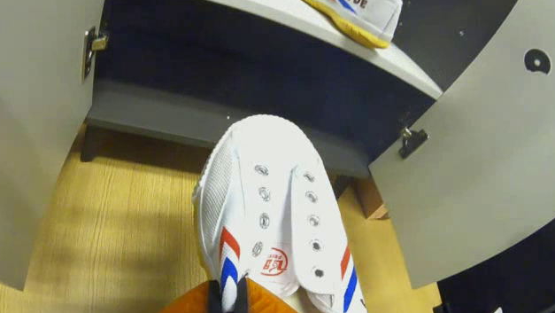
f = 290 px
Operator: Can you tell if point (281, 233) is more than 3.1 inches away from the camera? Answer yes or no.
Robot: Yes.
Operator: In the actual world, point (230, 224) is how far from point (223, 84) in inches? Number only.
Robot: 15.1
Operator: Relative to the camera, is point (258, 240) farther off than point (190, 264)? Answer yes or no.
Robot: No.
Operator: Which of point (266, 89) and point (250, 245) is at the front, depth-wise?
Robot: point (250, 245)
Operator: So how far is point (190, 264) from point (258, 240) in inches? Number only.
Robot: 11.2
Operator: what depth is point (230, 224) at
[inches] Number only.
Robot: 5.8
